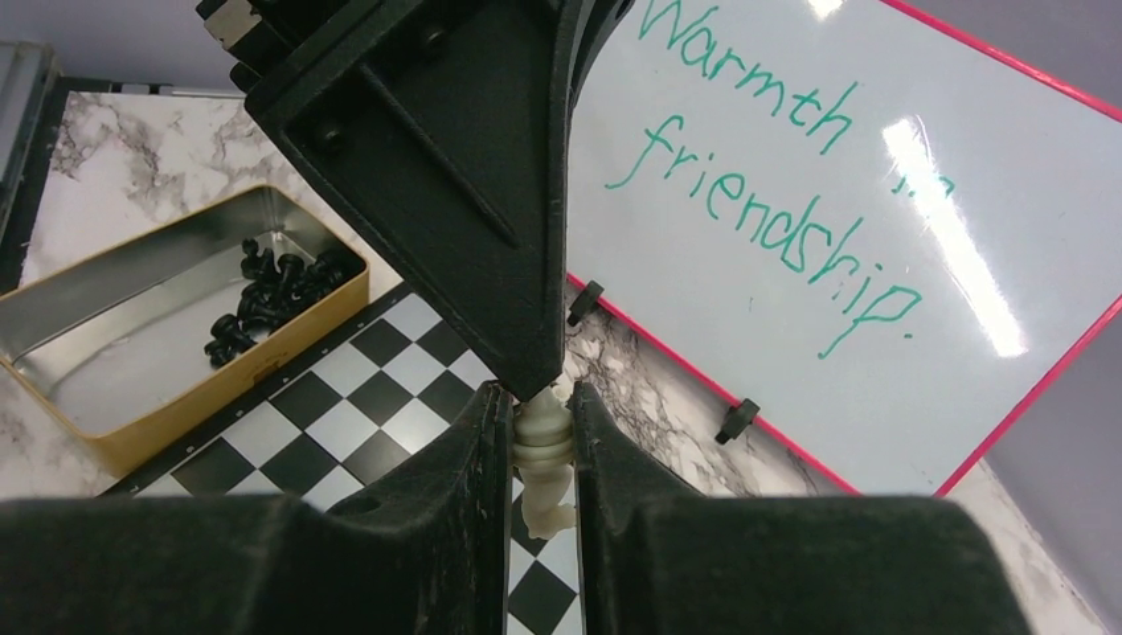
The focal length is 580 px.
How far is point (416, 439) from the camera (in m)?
0.366
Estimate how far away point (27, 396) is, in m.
0.338
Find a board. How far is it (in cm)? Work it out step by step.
Location: (847, 185)
Opposite edges: (704, 377), (964, 41)
Size in the image = √((964 - 704)² + (377 - 41)²) = 425 px
Physical size ≈ 29.1 cm
Depth = focal length · physical size / size in the image = 580 · 29.1 / 425 = 39.7 cm
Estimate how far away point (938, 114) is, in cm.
39.1
